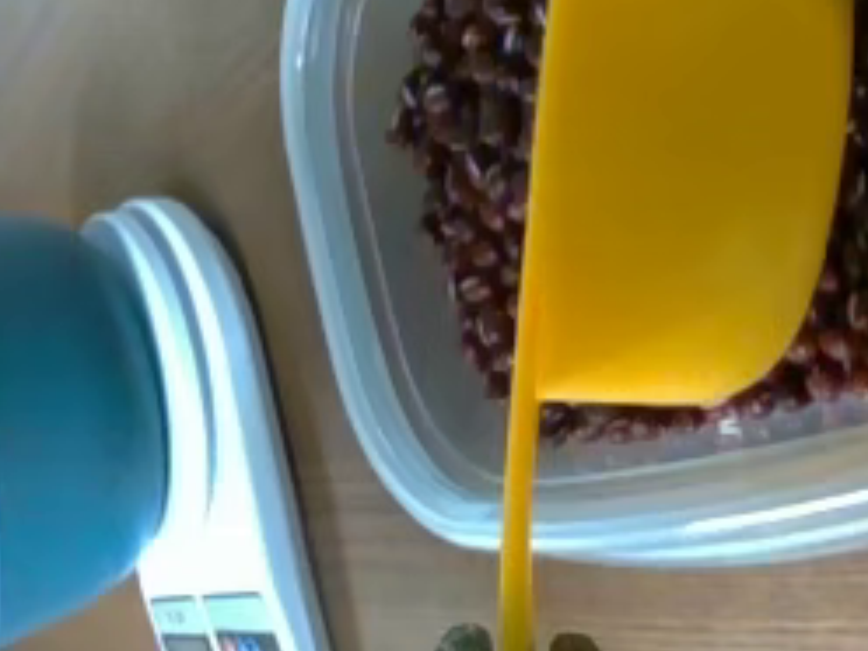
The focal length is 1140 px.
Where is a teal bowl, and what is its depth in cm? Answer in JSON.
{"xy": [22, 327], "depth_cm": 37.3}
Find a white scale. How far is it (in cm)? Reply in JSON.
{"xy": [222, 568], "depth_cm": 42.8}
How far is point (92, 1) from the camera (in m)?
0.553
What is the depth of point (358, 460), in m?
0.378
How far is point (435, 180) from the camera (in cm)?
21.7
